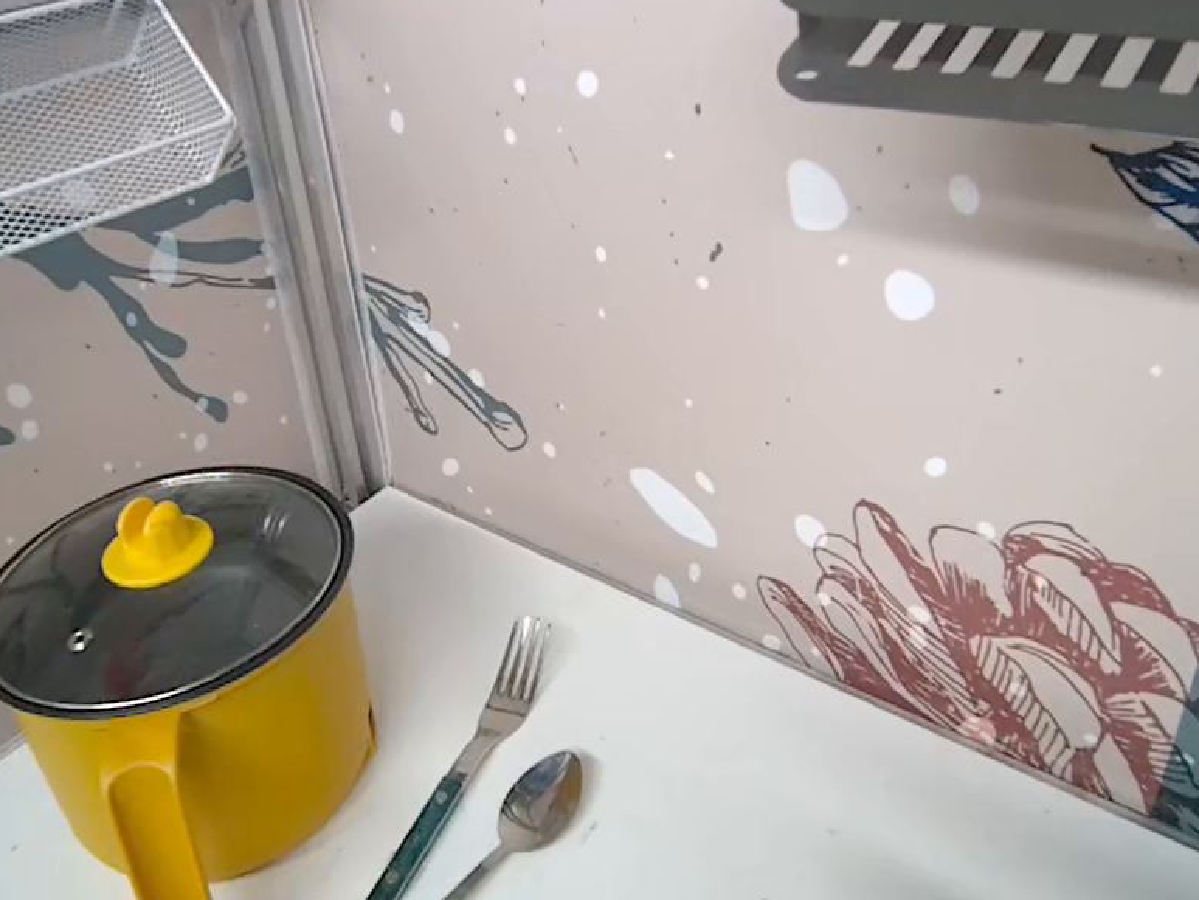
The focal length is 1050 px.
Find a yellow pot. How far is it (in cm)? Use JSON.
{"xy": [158, 630], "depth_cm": 44.7}
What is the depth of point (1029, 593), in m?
0.511
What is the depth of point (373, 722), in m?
0.554
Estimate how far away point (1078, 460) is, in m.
0.470
